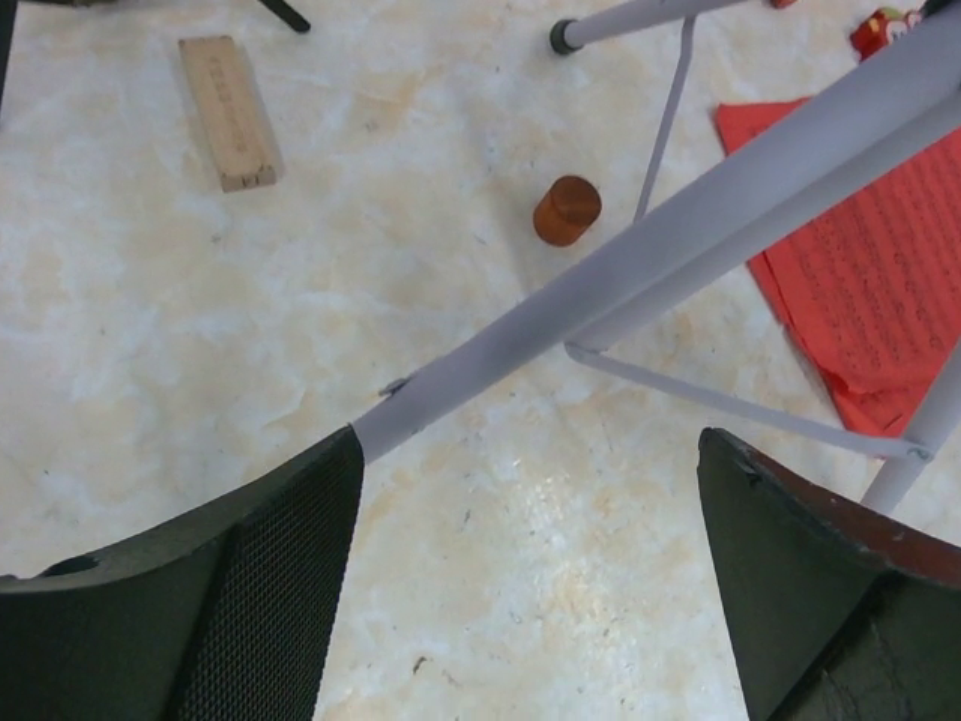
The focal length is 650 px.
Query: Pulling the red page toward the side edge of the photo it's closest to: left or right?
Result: Right
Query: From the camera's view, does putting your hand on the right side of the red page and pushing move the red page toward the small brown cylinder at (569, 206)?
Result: Yes
